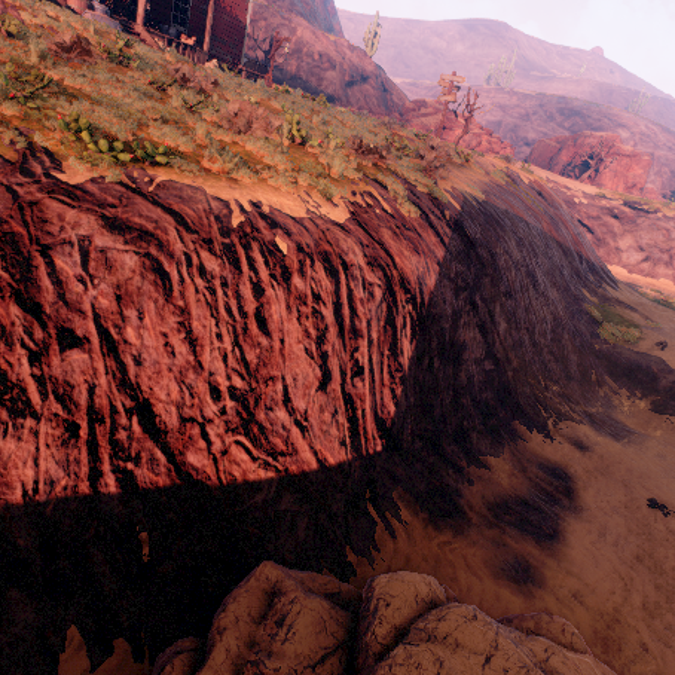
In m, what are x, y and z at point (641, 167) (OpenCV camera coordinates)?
(28.30, -15.93, 42.01)

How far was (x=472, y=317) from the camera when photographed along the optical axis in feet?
36.8

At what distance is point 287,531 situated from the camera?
6674mm

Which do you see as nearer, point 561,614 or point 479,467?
point 561,614

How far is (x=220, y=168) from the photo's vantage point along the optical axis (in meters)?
8.20

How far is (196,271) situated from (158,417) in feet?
6.52

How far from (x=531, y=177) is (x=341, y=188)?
17.3m

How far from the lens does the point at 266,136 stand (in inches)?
407

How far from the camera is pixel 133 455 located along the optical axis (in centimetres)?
597

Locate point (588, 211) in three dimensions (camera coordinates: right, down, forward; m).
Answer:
(18.80, -9.51, 34.27)

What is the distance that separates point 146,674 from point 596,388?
46.7 feet

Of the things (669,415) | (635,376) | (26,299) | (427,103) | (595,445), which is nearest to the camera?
(26,299)

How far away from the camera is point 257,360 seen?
698 cm

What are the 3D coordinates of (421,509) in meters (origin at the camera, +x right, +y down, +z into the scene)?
(1.46, 2.92, 8.38)

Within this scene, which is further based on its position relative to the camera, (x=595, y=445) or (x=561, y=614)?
(x=595, y=445)

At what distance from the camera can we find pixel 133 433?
5.99 m

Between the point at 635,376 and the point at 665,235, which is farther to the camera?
the point at 665,235

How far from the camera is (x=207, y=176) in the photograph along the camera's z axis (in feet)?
26.0

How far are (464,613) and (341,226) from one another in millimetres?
6169

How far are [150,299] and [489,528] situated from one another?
686cm

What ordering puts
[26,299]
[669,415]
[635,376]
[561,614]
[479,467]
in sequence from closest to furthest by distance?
1. [26,299]
2. [561,614]
3. [479,467]
4. [669,415]
5. [635,376]

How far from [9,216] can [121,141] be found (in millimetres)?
2605

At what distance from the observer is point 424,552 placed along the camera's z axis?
7748mm
